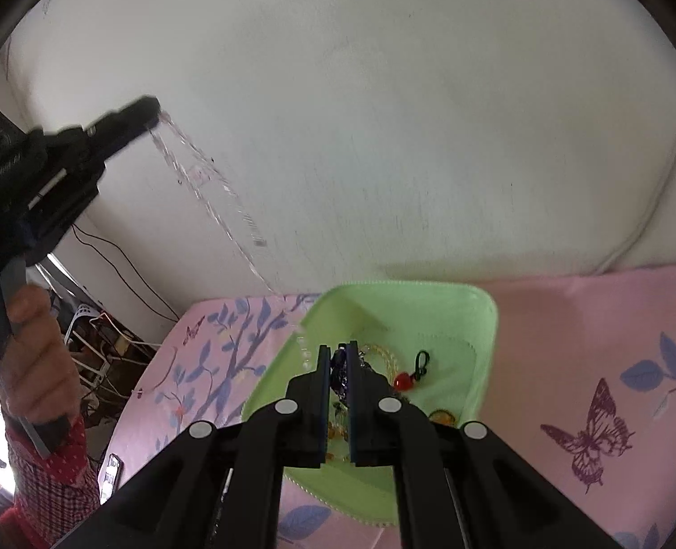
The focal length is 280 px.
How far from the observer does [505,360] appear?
0.570 feet

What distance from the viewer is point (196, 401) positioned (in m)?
0.33

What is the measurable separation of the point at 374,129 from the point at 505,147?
3.36 inches

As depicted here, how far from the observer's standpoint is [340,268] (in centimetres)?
29.2

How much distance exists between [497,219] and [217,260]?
364mm

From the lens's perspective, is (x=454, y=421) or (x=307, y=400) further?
(x=454, y=421)

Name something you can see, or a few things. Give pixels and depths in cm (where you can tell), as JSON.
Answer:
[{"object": "tray", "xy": [479, 320], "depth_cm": 17.5}, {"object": "soft pink cloth", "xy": [582, 329]}]

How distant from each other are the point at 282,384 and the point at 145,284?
0.64m

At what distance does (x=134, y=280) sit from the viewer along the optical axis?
610mm

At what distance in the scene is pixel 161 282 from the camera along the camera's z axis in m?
0.58

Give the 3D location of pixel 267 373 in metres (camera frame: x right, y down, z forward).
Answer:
(-0.063, 0.087, 0.227)

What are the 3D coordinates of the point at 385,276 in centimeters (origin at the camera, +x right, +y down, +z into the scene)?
(4.8, 0.1, 27.4)

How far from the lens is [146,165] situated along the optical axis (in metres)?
0.27

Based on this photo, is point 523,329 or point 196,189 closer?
point 523,329

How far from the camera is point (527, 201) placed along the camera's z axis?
0.15 m

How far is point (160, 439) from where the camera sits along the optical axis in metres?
0.31

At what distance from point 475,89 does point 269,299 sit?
1.231ft

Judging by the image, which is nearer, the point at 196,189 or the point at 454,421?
the point at 454,421
